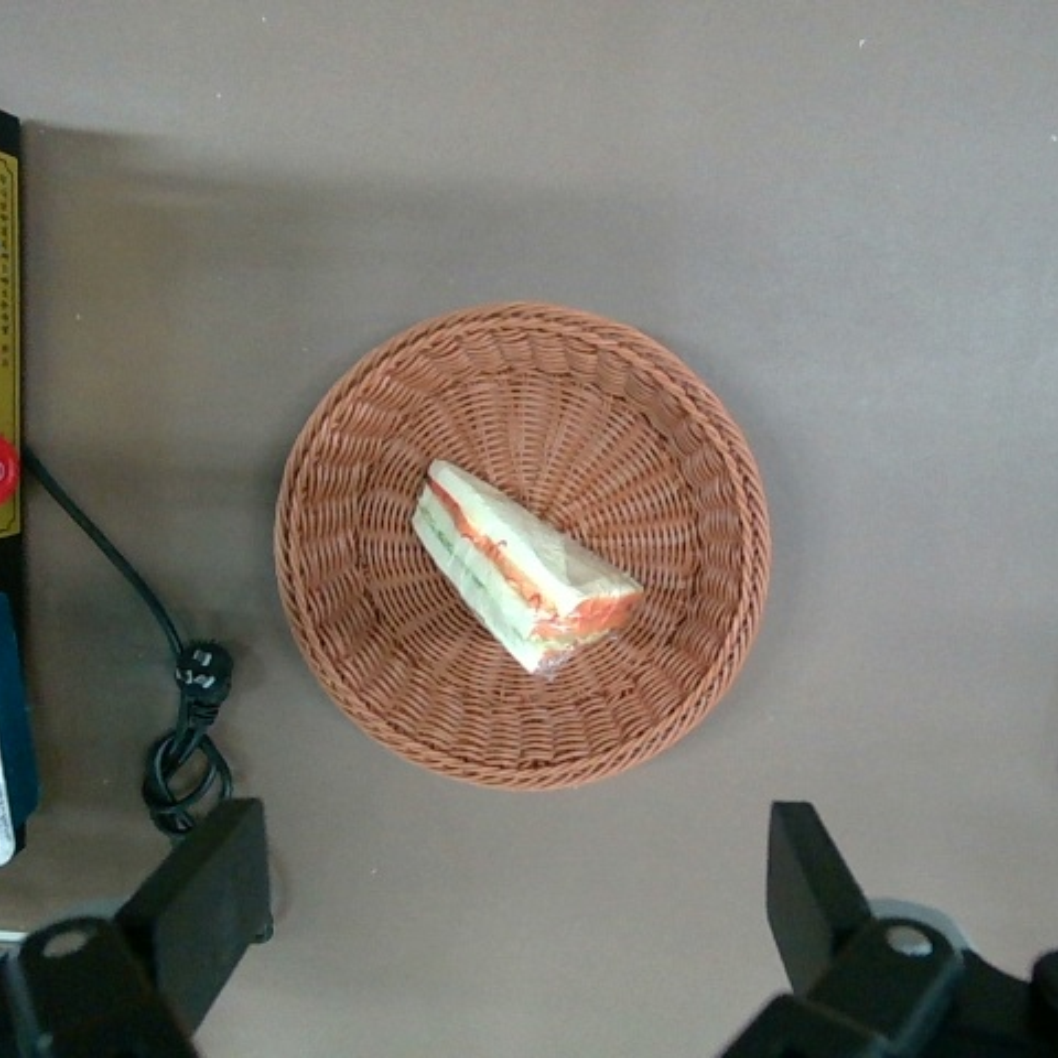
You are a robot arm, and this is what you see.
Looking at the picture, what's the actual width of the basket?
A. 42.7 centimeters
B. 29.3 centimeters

B

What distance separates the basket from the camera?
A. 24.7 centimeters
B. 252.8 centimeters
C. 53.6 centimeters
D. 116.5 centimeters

C

